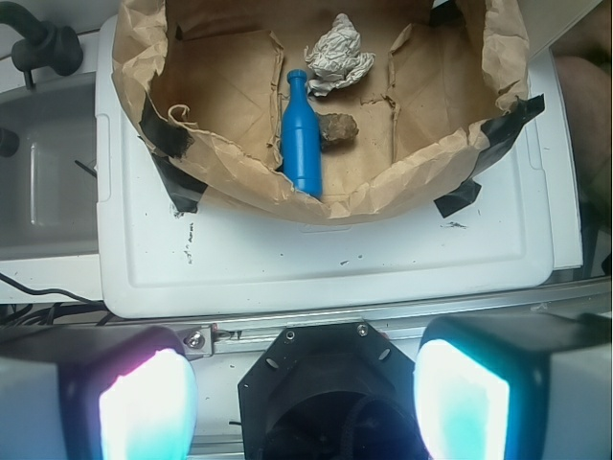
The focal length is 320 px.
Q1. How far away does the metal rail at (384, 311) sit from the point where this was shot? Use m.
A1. Approx. 0.275m.

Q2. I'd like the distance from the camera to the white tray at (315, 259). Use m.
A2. Approx. 0.280m.

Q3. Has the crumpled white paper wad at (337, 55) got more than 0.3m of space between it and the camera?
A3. No.

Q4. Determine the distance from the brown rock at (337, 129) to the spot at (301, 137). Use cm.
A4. Approx. 3.0cm.

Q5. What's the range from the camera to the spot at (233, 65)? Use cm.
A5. Approx. 28.3cm.

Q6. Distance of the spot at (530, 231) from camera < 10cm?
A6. No.

